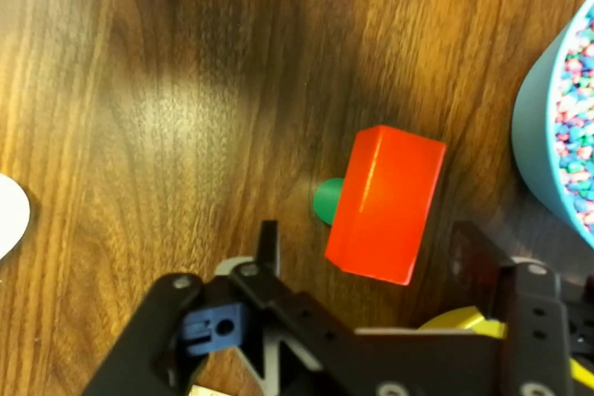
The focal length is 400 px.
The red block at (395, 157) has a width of 4 cm.
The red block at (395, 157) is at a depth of 16 cm.
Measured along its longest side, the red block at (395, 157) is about 6 cm.
